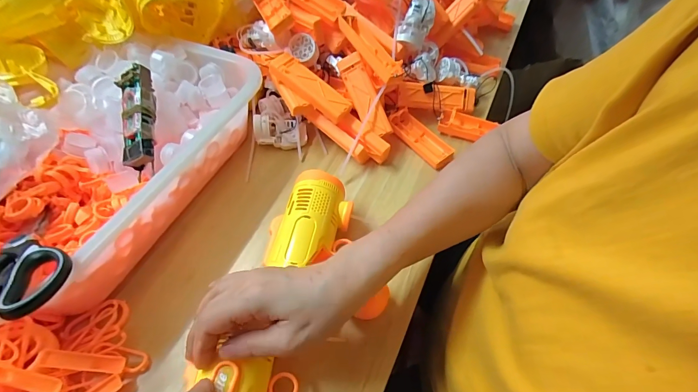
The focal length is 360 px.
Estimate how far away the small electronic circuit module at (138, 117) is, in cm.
38.5
